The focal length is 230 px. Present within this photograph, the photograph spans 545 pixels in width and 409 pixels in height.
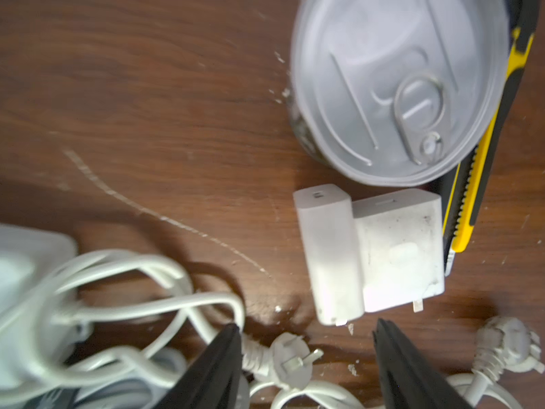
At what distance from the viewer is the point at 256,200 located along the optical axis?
0.15m

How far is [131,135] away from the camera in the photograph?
0.14 metres

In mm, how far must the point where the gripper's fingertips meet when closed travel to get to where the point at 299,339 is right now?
75

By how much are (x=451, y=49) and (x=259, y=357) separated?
175 millimetres

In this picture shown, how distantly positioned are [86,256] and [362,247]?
148 mm

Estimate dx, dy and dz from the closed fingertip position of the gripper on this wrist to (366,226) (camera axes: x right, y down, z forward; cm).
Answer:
(3.9, -4.0, 2.4)

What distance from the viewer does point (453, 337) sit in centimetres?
17.4

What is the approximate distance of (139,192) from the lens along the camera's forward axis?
145 millimetres

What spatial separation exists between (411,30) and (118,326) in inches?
8.33

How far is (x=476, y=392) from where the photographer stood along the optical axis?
144 mm

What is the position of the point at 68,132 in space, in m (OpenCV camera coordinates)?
(-0.110, -0.036, 0.137)

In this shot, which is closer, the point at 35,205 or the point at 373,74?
the point at 373,74

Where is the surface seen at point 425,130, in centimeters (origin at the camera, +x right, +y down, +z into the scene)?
(5.7, -2.6, 8.0)

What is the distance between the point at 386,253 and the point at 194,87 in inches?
5.40

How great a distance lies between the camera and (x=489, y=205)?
15.5 cm

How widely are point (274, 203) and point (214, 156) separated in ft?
0.15

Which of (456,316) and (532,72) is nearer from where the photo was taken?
(532,72)

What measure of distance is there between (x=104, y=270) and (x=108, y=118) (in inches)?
3.03

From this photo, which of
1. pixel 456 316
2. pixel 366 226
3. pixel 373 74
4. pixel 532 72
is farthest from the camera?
pixel 456 316

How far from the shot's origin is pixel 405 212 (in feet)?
0.39

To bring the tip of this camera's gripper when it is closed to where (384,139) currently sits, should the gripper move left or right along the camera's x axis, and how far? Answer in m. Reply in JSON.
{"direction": "right", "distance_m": 0.031}

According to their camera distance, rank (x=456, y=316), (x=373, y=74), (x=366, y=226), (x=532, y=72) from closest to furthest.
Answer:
(x=373, y=74), (x=366, y=226), (x=532, y=72), (x=456, y=316)

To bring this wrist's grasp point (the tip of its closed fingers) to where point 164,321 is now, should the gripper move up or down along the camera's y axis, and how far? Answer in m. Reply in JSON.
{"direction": "down", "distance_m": 0.022}

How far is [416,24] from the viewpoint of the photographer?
0.07 metres

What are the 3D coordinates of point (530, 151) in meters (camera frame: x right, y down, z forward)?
(0.189, -0.037, 0.148)

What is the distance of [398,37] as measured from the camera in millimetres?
72

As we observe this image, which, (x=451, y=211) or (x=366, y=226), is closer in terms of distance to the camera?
(x=366, y=226)
